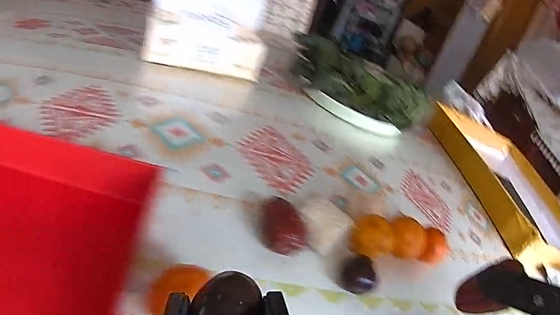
> To put the red tray at x=15, y=227 where the wrinkled dark date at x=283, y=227 is, should it go right or left in the photo?
Right.
> Estimate the width of the wrinkled dark date: is it below 70 mm? Write 1 for yes and 0 for no.
1
